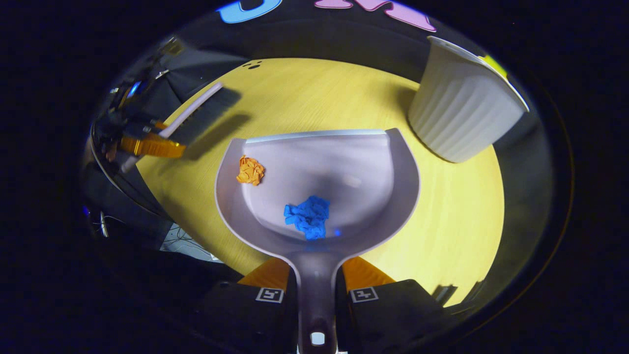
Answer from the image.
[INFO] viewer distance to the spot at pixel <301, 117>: 24.7 cm
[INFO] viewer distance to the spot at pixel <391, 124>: 22.9 cm
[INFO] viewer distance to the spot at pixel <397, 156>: 14.8 cm
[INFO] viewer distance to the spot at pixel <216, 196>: 12.8 cm
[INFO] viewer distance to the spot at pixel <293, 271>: 9.4 cm
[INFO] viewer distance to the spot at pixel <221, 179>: 14.3 cm
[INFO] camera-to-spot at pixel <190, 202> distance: 19.0 cm
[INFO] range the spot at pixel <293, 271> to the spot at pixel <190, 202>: 20.8 cm
